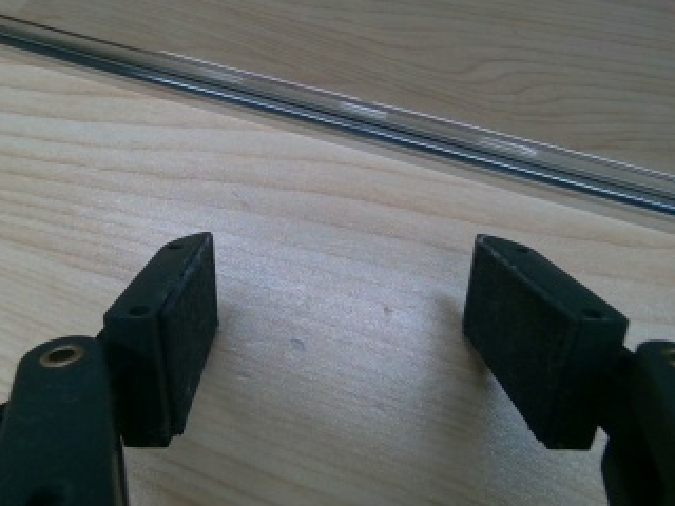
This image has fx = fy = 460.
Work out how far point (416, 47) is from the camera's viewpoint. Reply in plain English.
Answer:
About 0.15 m.
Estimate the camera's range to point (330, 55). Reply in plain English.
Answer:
The depth is 0.15 m.
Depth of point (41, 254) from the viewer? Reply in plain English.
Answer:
About 0.11 m.
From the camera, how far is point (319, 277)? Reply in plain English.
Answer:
Depth: 0.11 m.
